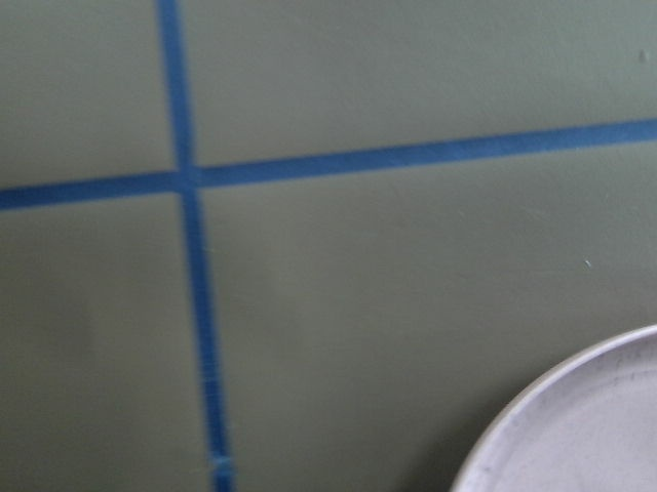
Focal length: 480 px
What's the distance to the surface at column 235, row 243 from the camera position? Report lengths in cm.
21.7 cm
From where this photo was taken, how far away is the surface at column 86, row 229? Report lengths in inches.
8.5 in
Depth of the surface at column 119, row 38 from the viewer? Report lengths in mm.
209 mm
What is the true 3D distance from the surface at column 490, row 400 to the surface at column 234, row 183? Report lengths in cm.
15.5 cm
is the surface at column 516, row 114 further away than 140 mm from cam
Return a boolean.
true
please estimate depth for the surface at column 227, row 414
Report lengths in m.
0.224 m
